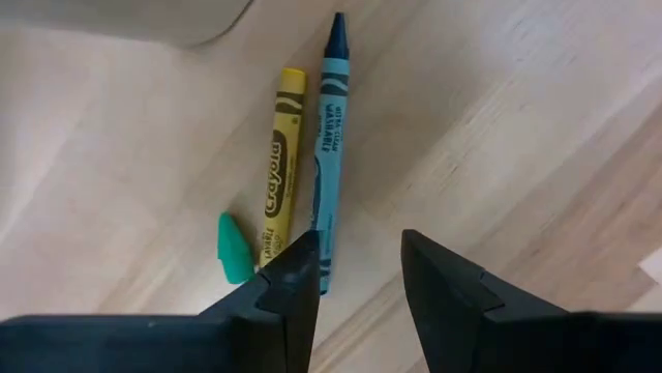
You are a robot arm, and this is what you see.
Say the move that gets the fingers lined up with the yellow crayon at (293, 78). Answer in centimetres.

Left: 2.3 cm, then up: 5.2 cm.

To line the tool tip up with the blue crayon at (336, 52), do you move up or down in the image?

Up.

I need the approach-axis distance from the fingertips to the blue crayon at (336, 52). Answer in centimetres.

About 1.3 cm.

What left-right shift would put the TCP in line with the blue crayon at (336, 52) in centimetres?

Left: 0.9 cm.

